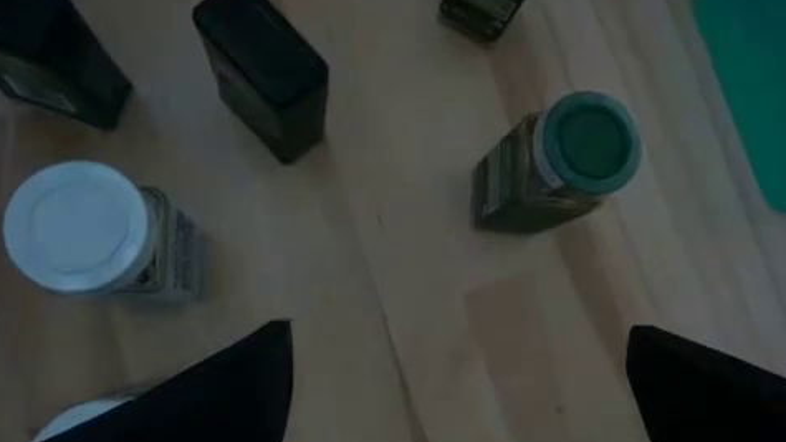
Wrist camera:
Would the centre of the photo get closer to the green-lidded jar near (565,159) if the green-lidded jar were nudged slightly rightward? no
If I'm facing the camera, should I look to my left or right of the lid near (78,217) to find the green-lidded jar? left
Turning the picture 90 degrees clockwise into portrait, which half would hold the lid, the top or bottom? top
